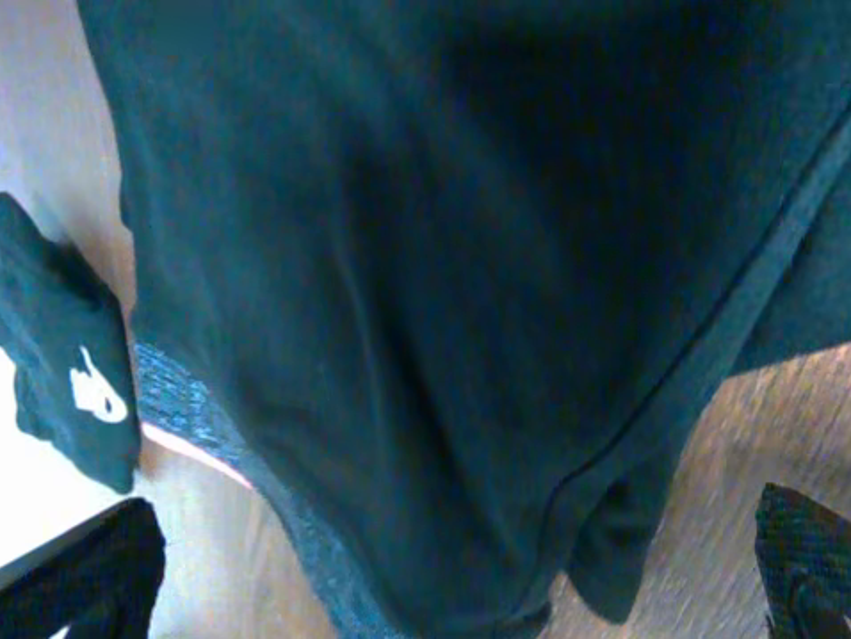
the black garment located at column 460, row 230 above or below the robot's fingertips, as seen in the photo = above
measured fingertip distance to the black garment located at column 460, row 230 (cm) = 5.5
